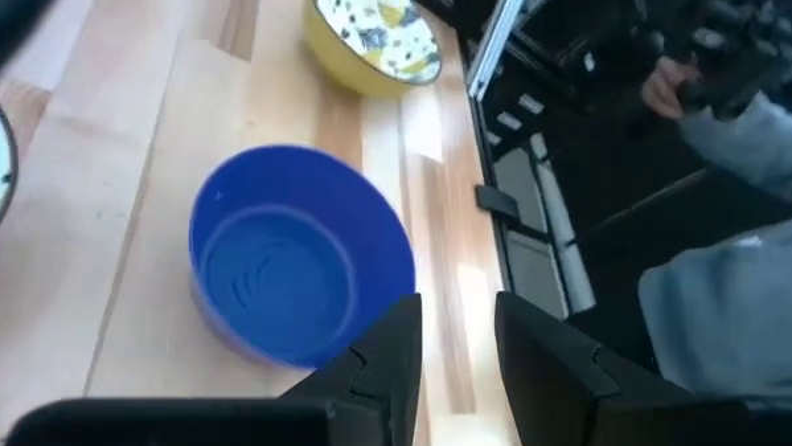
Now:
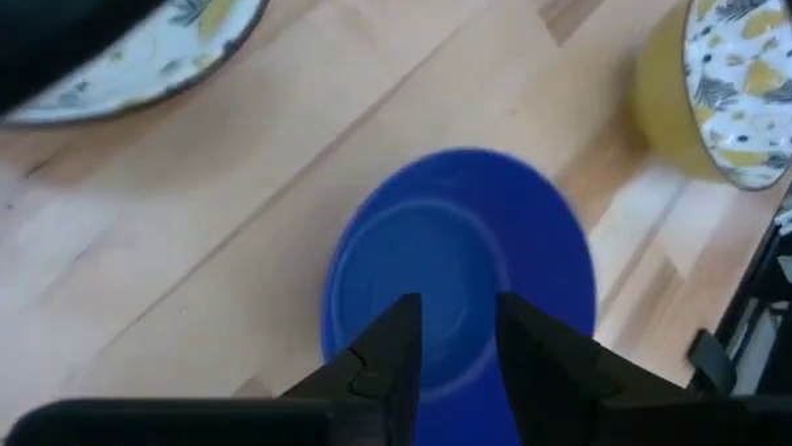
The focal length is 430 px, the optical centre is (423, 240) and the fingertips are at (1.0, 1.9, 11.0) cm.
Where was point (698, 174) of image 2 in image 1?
[398, 92]
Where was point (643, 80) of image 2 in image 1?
[321, 54]
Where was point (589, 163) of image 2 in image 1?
[327, 127]
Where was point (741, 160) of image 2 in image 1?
[415, 69]
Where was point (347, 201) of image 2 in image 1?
[175, 247]
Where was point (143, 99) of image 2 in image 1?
out of view
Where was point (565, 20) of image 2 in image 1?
[240, 43]
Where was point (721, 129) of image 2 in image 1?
[392, 57]
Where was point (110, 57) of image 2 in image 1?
out of view
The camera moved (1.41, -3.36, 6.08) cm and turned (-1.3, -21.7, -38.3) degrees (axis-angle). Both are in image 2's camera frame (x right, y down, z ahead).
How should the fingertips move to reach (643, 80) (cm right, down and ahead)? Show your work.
Match in image 1: (321, 54)
Lens distortion: small, but there's too little parallax to triangulate reliably
Estimated depth ≈ 24.3 cm
Right of the camera ≈ 12.6 cm
Down from the camera ≈ -9.1 cm
Offset = (right, down, depth) − fingertips = (12.6, -9.1, 24.3) − (1.0, 1.9, 11.0) = (11.6, -11.0, 13.3) cm
If I closed now, would that point be between the fingertips? no
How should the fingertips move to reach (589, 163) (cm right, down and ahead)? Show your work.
Match in image 1: (327, 127)
Lens distortion: small
With the camera's turn undone = (327, 127) rotated by (1.3, 21.7, 38.3) degrees = (577, 132)
Parallax in y = 132 − 163 = -31 px
Pixels from centre = 132 − 240 = -108 px
Depth = (focal length × move down − pixels from centre × move ahead) / parallax = (430 × (-3.36) − (-108) × 6.08) / (-31) = (-1444.8 − (-656.64)) / (-31) = -788.16 / (-31) = 25.4 cm
Right of the camera = (x − centre x) × depth / focal length = (589 − 423) × 25.4 / 430 = 9.8 cm
Down from the camera = (y − centre y) × depth / focal length = (163 − 240) × 25.4 / 430 = -4.5 cm
Offset = (right, down, depth) − fingertips = (9.8, -4.5, 25.4) − (1.0, 1.9, 11.0) = (8.8, -6.4, 14.4) cm
If I closed now, would that point be between the fingertips? no
